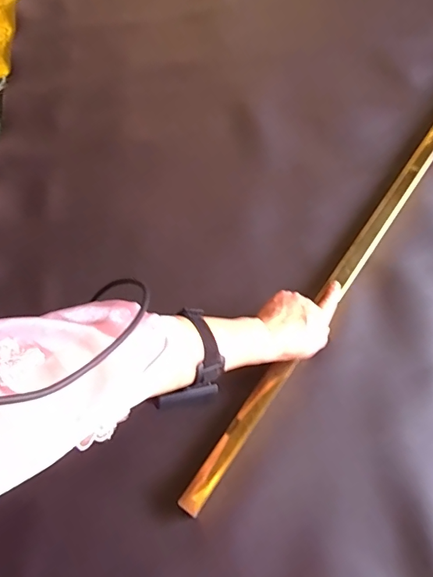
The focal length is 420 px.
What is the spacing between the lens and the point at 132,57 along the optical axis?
0.90m

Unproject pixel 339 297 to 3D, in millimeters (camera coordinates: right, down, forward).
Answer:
(174, 13, 589)

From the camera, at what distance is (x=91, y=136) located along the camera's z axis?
799mm

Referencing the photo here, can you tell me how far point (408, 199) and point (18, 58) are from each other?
853 millimetres

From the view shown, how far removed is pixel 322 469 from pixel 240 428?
113 mm

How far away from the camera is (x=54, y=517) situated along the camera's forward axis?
20.67 inches

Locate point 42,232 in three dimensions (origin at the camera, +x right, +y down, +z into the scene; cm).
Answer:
(-28.3, -9.2, 71.5)

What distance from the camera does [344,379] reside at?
553mm

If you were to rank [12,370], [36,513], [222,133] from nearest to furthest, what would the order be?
[12,370]
[36,513]
[222,133]

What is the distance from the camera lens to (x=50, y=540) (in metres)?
0.52

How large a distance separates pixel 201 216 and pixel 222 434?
347 mm

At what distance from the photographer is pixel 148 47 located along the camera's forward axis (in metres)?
0.91

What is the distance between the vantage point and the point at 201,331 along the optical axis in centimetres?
43.4

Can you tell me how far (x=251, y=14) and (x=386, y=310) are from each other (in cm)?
75.6

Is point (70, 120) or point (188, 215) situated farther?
point (70, 120)

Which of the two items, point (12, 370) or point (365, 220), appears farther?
point (365, 220)

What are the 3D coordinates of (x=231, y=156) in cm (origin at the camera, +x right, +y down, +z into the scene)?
(3.0, -24.0, 77.3)

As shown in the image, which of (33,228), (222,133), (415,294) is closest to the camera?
(415,294)

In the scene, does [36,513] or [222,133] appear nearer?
[36,513]

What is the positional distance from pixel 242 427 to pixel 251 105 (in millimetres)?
624

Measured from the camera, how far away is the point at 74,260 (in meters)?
0.68

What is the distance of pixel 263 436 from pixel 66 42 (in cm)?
90.4

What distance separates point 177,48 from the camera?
2.969 feet
